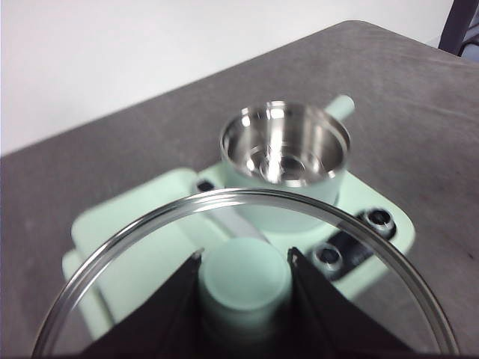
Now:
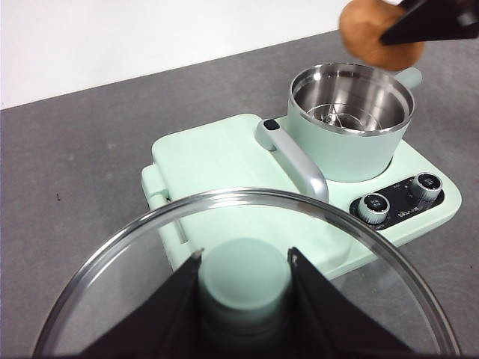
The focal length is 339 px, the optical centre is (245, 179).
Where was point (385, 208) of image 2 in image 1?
[336, 258]
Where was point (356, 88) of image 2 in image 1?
[291, 126]
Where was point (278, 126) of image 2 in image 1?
[211, 186]
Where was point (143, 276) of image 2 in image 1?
out of view
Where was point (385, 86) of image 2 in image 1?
[321, 122]
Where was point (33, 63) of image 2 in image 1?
out of view
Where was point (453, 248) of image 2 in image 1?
hidden
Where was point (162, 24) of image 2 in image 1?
[74, 75]
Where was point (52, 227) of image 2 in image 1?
out of view
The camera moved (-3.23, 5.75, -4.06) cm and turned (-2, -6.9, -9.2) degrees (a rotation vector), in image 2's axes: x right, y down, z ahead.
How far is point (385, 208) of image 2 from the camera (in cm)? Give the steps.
Match in image 1: (336, 258)
Lens distortion: small
With the camera's turn undone = (336, 258) rotated by (2, 6.9, 9.2) degrees = (367, 266)
Disparity in y = 266 − 208 = 58 px
Pixels from centre = 266 − 179 = 87 px
Depth = (focal length × move down − pixels from centre × move ahead) / disparity = (339 × 5.75 − 87 × (-4.06)) / 58 = (1949.25 − (-353.22)) / 58 = 2302.47 / 58 = 39.7 cm
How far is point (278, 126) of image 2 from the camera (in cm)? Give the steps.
Match in image 1: (211, 186)
Lens distortion: small
With the camera's turn undone = (211, 186) rotated by (2, 6.9, 9.2) degrees = (252, 172)
Disparity in y = 172 − 126 = 46 px
Pixels from centre = 172 − 179 = -7 px
Depth = (focal length × move down − pixels from centre × move ahead) / disparity = (339 × 5.75 − (-7) × (-4.06)) / 46 = (1949.25 − 28.42) / 46 = 1920.83 / 46 = 41.8 cm
